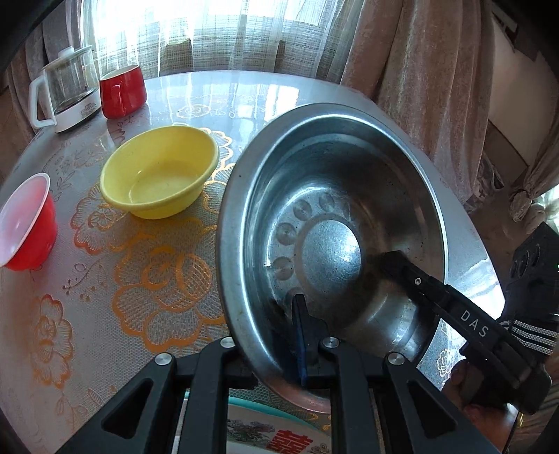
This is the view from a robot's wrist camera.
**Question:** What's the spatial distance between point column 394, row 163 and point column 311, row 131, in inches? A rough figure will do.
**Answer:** 3

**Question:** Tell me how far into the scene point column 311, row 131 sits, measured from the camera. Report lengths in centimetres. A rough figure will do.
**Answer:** 11

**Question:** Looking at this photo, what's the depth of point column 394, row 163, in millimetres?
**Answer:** 139

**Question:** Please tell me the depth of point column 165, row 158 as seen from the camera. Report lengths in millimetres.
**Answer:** 197

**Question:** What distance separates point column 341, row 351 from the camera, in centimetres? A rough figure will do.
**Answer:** 7

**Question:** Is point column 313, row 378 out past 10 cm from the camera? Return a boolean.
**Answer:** False

